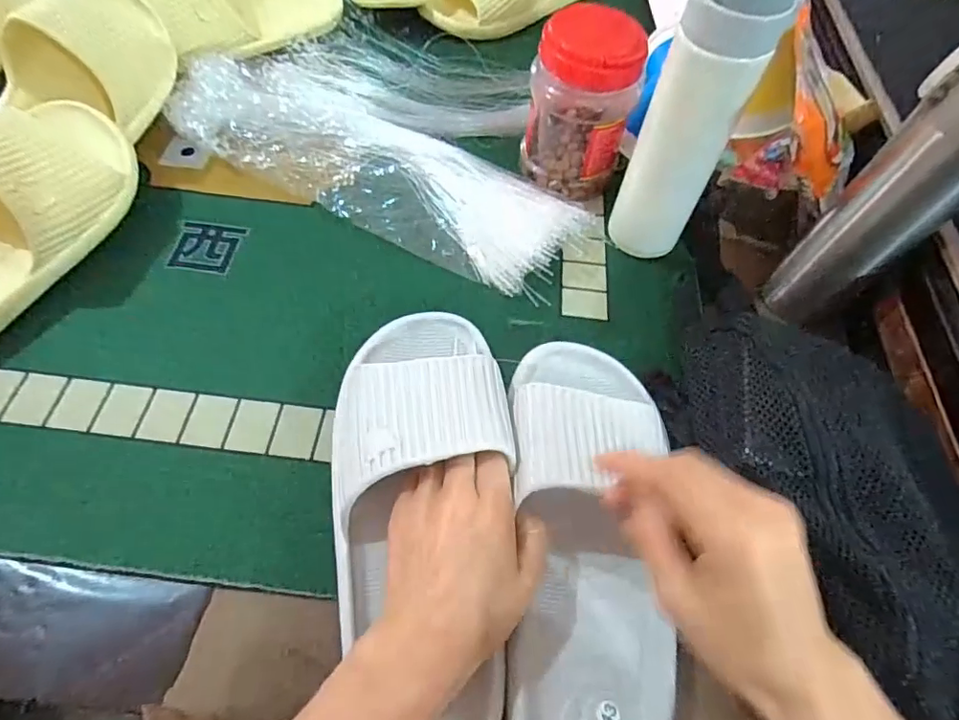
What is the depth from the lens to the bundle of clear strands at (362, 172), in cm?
53.0
